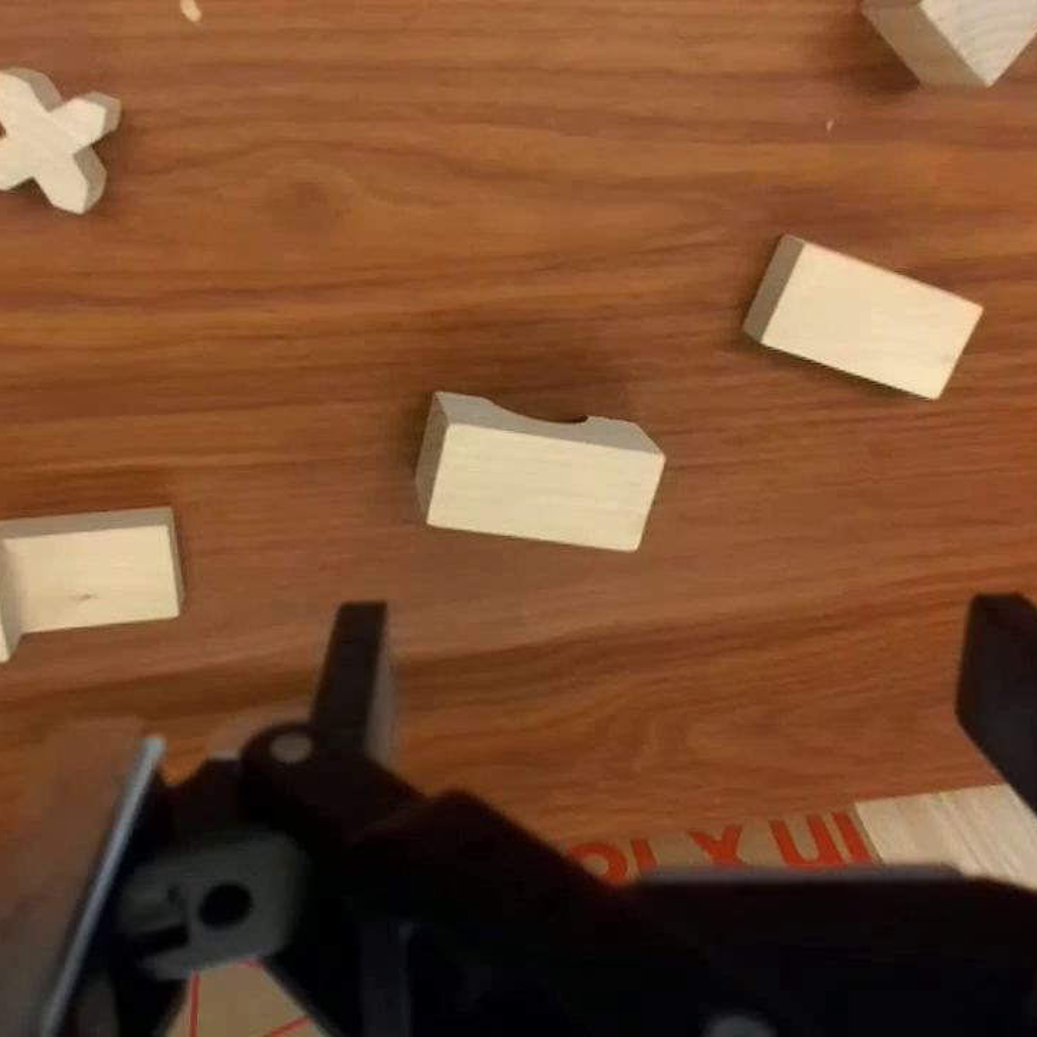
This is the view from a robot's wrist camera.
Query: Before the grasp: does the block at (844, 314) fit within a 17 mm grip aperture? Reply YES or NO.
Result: NO.
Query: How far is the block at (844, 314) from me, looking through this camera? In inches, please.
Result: 12 in.
